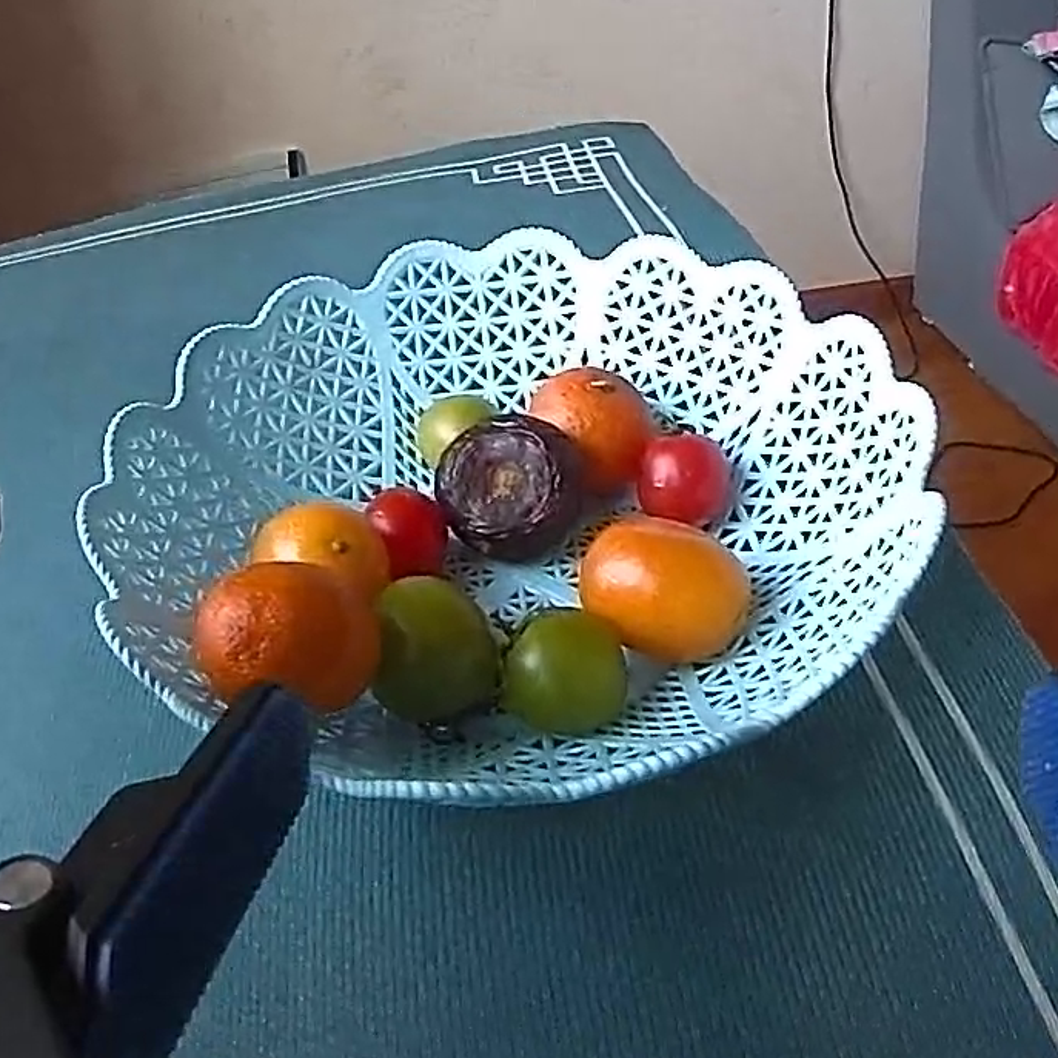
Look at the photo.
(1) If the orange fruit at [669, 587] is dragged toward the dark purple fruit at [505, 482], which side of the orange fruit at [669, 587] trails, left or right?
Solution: right
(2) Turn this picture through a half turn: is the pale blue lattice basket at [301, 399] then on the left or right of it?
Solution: right
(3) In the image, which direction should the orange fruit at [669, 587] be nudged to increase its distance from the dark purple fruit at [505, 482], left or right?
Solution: right
